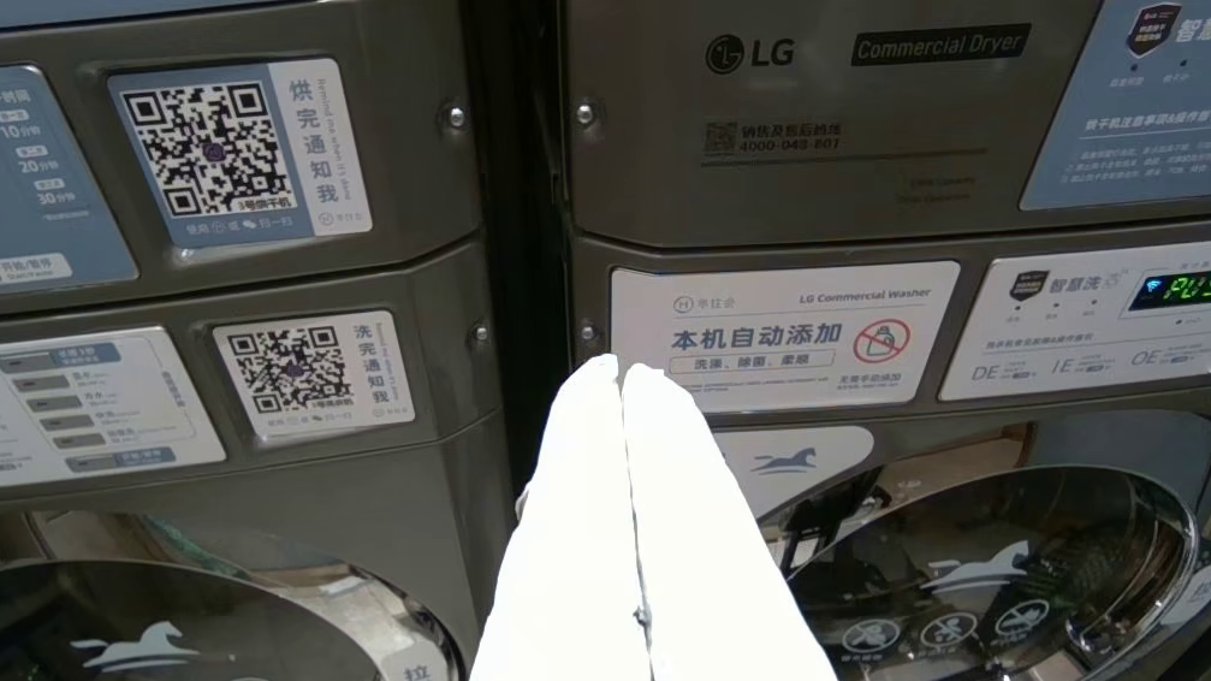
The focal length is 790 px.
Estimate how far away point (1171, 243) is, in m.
0.434
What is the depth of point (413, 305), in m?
0.441
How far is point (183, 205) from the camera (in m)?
0.374
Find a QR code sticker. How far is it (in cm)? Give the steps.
Location: (207, 130)
Endpoints: (146, 156), (281, 142)
Span in pixels = √((281 − 146)² + (156 − 142)²) = 136 px
Real span ≈ 6.1 cm
Depth = focal length × real span ÷ span in pixels = 790 × 6.1 ÷ 136 = 35.4 cm
